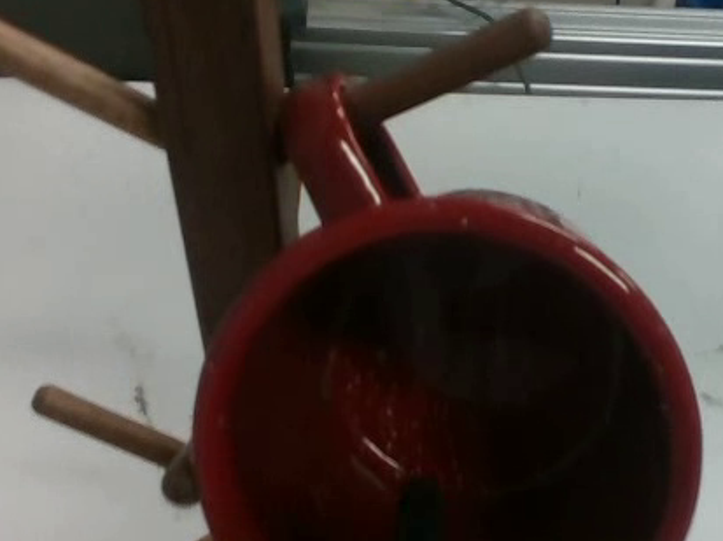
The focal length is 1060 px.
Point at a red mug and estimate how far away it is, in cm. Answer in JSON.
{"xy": [452, 338], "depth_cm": 26.3}
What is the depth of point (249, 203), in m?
0.23
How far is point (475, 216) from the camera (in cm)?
18.9
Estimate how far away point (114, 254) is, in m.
0.60
